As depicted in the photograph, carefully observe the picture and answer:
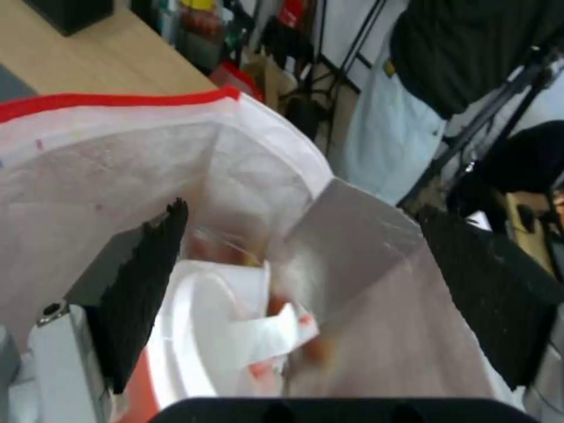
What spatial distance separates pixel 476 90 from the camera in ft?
2.641

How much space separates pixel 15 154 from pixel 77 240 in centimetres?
8.2

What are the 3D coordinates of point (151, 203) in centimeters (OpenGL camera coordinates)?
(-12.3, 0.8, -26.2)

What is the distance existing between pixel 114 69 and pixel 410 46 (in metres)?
0.779

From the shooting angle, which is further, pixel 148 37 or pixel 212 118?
pixel 148 37

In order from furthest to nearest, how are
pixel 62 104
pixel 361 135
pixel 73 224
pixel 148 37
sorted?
pixel 361 135, pixel 148 37, pixel 73 224, pixel 62 104

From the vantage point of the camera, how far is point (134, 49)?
0.585 m

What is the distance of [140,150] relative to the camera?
0.213 meters

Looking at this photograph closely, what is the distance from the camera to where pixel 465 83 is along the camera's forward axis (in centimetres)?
79.6

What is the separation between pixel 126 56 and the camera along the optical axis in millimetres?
567

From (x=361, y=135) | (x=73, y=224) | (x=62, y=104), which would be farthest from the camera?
(x=361, y=135)

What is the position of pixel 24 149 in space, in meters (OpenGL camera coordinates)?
(-0.146, 0.028, -0.157)

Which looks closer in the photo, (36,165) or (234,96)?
(36,165)

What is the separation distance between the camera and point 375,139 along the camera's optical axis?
0.973 metres

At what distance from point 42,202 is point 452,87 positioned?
937 mm

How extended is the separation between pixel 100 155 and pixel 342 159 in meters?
1.000

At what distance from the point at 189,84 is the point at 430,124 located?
2.333ft

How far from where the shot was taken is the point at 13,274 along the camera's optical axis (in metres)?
0.188

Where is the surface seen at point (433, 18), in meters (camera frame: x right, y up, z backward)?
(0.417, 0.412, -0.783)

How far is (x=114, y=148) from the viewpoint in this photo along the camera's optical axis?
0.651 ft

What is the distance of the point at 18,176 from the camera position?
0.534ft

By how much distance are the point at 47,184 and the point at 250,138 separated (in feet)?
0.460

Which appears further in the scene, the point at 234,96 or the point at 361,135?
the point at 361,135
